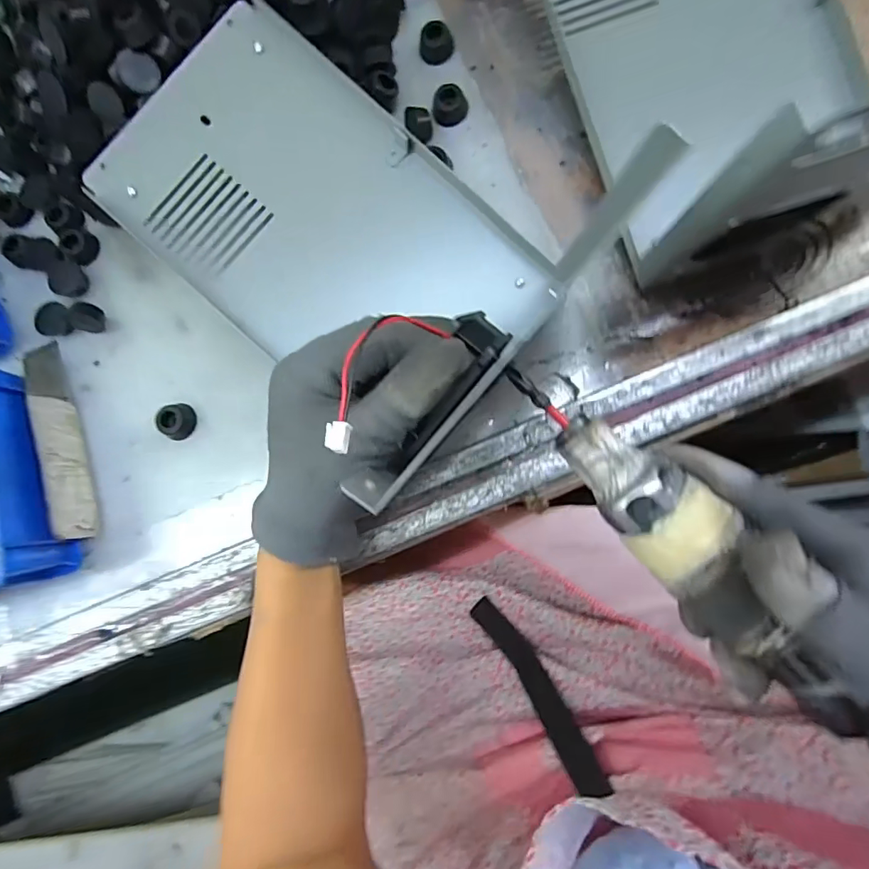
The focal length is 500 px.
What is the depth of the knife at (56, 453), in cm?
33.7
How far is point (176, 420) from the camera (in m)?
0.33
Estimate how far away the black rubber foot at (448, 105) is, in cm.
33.3
